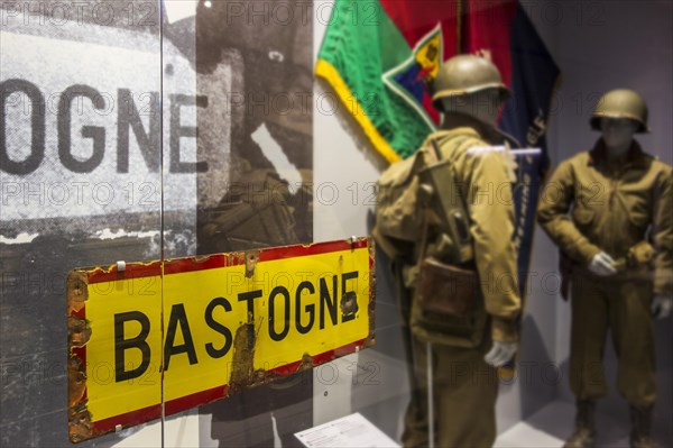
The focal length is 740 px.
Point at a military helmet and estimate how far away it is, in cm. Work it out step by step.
Location: (467, 79)
Edge pixels: (433, 84), (499, 74)
Size in pixels = √((499 − 433)² + (84 − 74)²) = 67 px
Actual size ≈ 24.0 cm
Distance = focal length × actual size ÷ size in pixels = 740 × 24.0 ÷ 67 = 265.1 cm
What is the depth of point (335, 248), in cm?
223.3
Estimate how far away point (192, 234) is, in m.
2.04
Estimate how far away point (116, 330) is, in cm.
181.0
